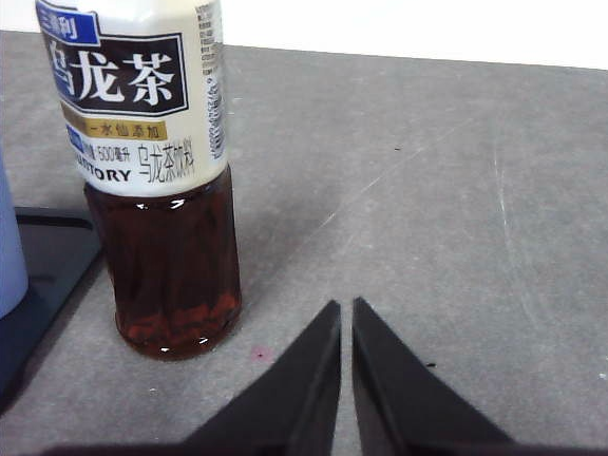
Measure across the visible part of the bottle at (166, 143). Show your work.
True size ≈ 5.7 cm
Edge pixels: (77, 166), (223, 129)
Size in the image = √((223 - 77)² + (166 - 129)²) = 151 px
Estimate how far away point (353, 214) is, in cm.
36.1
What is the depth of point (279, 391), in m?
0.08
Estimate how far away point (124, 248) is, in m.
0.20
